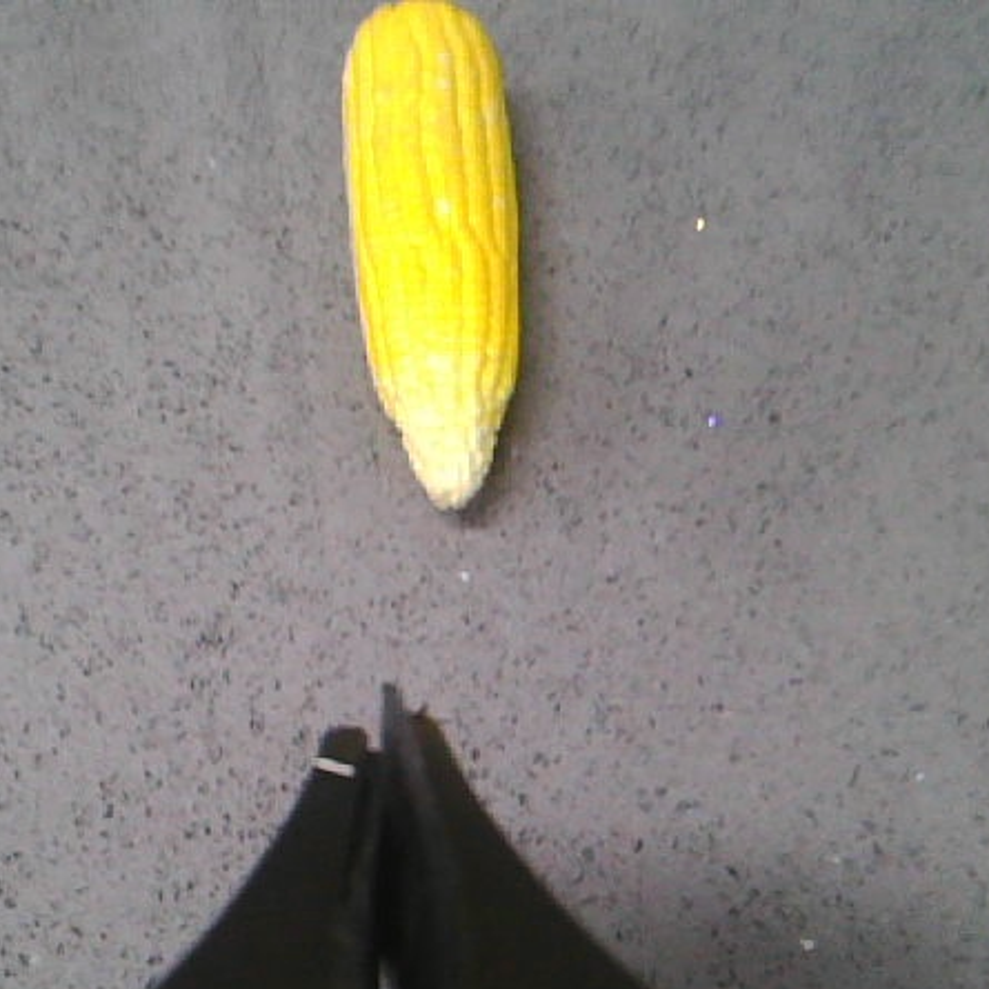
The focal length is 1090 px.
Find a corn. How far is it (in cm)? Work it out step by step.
Position in the image: (430, 176)
Edges: (356, 261), (517, 246)
Size in the image = sqrt((517 - 356)**2 + (261 - 246)**2) = 162 px
True size ~ 4.5 cm
Depth = focal length * true size / size in the image = 1090 * 4.5 / 162 = 30.3 cm
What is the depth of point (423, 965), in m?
0.08
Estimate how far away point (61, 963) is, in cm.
23.7
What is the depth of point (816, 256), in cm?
34.6
